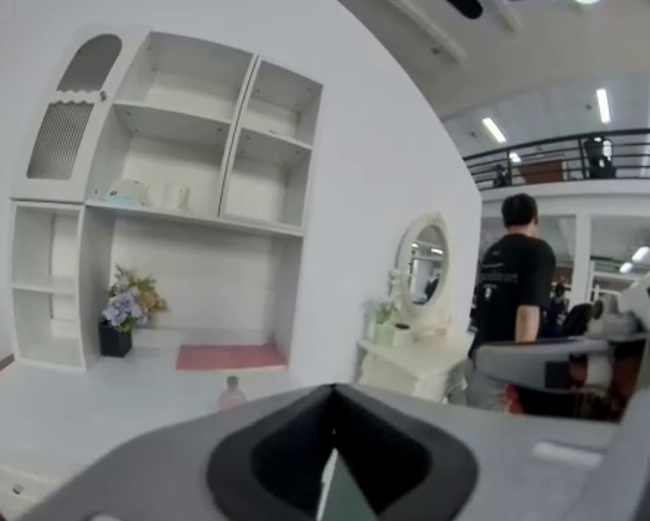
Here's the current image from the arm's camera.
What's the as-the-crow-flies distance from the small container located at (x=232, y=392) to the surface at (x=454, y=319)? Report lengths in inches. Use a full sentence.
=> The segment joining the small container located at (x=232, y=392) and the surface at (x=454, y=319) has a length of 73.4 in.
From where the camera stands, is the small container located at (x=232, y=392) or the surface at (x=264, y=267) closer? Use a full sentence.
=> Of the small container located at (x=232, y=392) and the surface at (x=264, y=267), the camera is closer to the small container located at (x=232, y=392).
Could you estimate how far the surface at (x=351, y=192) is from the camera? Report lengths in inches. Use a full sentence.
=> The surface at (x=351, y=192) appears at a camera distance of 45.0 in.
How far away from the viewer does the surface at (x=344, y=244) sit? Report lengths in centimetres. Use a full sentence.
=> In this image, the depth of the surface at (x=344, y=244) is roughly 114.1 cm.
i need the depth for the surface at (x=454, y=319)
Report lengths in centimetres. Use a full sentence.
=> The distance from the camera to the surface at (x=454, y=319) is 172.9 cm.
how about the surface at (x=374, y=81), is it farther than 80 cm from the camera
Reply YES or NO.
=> YES
